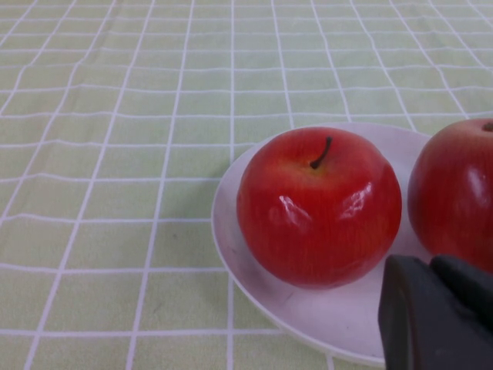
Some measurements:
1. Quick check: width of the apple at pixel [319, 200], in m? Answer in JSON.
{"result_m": 0.080}
